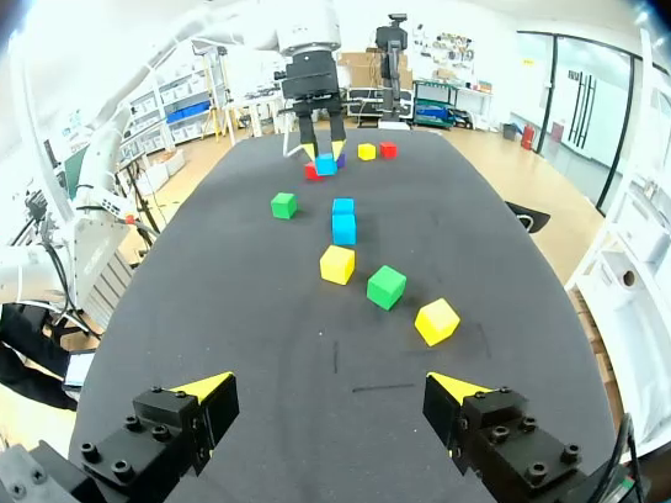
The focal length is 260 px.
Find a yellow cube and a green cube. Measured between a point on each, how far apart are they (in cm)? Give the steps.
Yellow cube: pixel (437, 319), depth: about 23.4 cm
Green cube: pixel (388, 282), depth: about 26.7 cm
Difference across the image: about 5.5 cm
Depth difference = 26.7 - 23.4 = 3.3 cm
Total distance = sqrt(difference across the image^2 + depth difference^2) = sqrt(5.5^2 + 3.3^2) = 6.4 cm
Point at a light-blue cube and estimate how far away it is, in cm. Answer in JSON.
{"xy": [345, 223], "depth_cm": 33.7}
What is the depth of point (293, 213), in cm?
41.0
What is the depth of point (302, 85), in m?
0.284
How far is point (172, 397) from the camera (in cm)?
6.6
